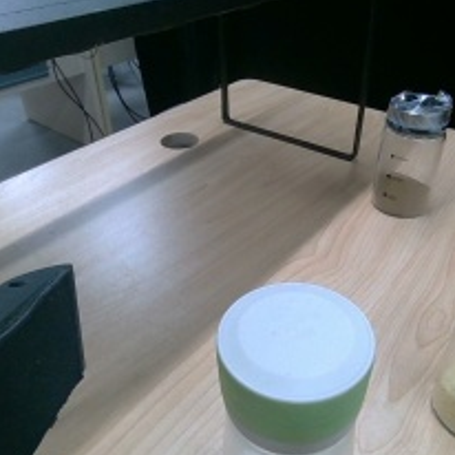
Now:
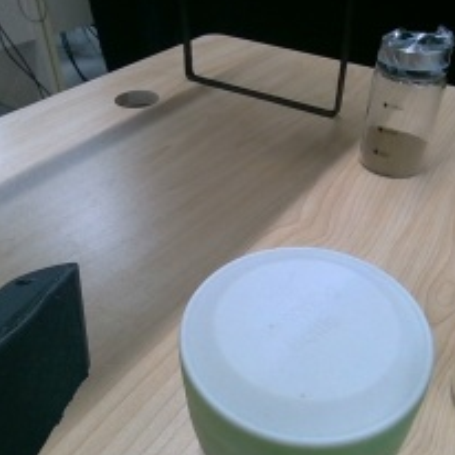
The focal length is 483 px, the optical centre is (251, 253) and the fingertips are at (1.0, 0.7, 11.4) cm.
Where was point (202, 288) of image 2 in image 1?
[232, 307]
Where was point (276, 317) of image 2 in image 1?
[276, 327]
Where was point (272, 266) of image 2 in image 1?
[280, 294]
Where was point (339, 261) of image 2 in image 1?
[322, 294]
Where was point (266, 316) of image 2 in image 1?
[270, 326]
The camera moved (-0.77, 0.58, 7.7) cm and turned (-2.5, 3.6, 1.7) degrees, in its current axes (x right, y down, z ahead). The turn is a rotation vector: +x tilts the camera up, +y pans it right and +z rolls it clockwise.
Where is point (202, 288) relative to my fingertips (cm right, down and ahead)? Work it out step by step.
Same point in image 1: (232, 307)
Lens distortion: small
Without the rotation = (232, 307) rotated by (2.5, -3.6, -1.7) degrees = (203, 287)
Parallax in x = 203 - 202 = 1 px, too small to triangulate
Depth by eye ≈ 14.3 cm
Right of the camera = (x - centre x) · depth / focal length = (202 - 251) · 14.3 / 483 = -1.5 cm
Down from the camera = (y - centre y) · depth / focal length = (288 - 253) · 14.3 / 483 = 1.0 cm
Offset = (right, down, depth) - fingertips = (-1.5, 1.0, 14.3) - (1.0, 0.7, 11.4) = (-2.5, 0.3, 2.9) cm
Would the fingertips close on that exact spot? no
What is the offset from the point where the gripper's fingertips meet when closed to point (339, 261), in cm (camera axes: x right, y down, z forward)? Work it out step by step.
Same point in image 1: (322, 294)
Lens distortion: small
Without the rotation = (322, 294) rotated by (2.5, -3.6, -1.7) degrees = (292, 271)
Parallax in x = 292 - 339 = -47 px
Pixels from centre = 292 - 251 = 41 px
Depth = (focal length · move right - pixels from centre · move ahead) / parallax = (483 · (-0.77) - 41 · 7.7) / (-47) = (-371.91 - 315.7) / (-47) = -687.61 / (-47) = 14.6 cm
Right of the camera = (x - centre x) · depth / focal length = (339 - 251) · 14.6 / 483 = 2.7 cm
Down from the camera = (y - centre y) · depth / focal length = (261 - 253) · 14.6 / 483 = 0.2 cm
Offset = (right, down, depth) - fingertips = (2.7, 0.2, 14.6) - (1.0, 0.7, 11.4) = (1.7, -0.5, 3.2) cm
Would the fingertips close on that exact spot? no
